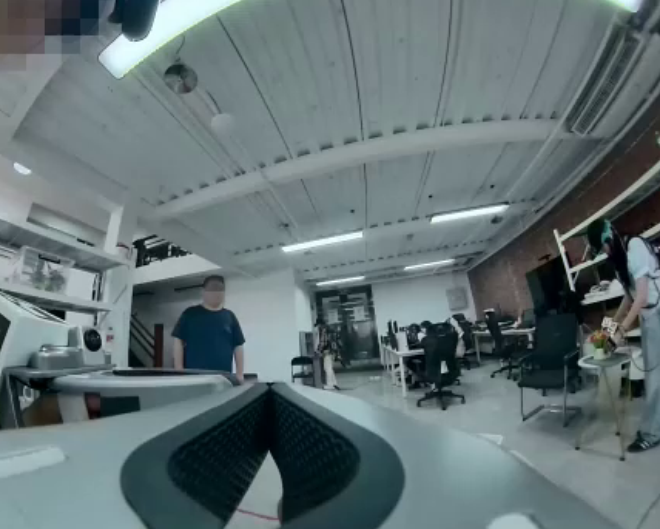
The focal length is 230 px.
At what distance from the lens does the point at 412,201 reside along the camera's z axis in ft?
11.89

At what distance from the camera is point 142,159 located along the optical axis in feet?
5.94

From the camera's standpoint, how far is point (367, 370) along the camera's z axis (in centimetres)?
664.3

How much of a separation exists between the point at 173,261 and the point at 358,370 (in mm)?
5957

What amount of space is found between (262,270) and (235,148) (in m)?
3.91

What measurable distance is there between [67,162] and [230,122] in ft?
6.28

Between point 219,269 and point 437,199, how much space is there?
14.792ft

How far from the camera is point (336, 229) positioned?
166.13 inches

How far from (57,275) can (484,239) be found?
776.3cm

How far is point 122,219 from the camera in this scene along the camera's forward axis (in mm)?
1978

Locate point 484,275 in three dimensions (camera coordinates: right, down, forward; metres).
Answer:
(4.310, 0.269, 6.192)

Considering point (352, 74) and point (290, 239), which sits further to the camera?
point (290, 239)

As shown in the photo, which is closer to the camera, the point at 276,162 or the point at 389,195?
the point at 276,162

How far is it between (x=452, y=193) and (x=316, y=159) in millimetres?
2397

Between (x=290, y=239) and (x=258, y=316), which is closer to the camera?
(x=290, y=239)

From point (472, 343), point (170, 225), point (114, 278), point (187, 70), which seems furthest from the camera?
point (472, 343)

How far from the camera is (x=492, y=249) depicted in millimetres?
5749

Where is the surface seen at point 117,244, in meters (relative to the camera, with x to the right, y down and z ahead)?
(-1.945, -0.209, 1.612)

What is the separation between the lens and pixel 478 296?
652.7 centimetres

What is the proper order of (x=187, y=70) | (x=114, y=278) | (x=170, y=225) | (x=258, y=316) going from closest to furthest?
(x=187, y=70) < (x=114, y=278) < (x=170, y=225) < (x=258, y=316)

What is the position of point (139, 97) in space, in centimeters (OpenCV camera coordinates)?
(-141.5, -137.1, 122.8)

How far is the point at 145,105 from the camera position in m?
1.32

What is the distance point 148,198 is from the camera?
2.38 m
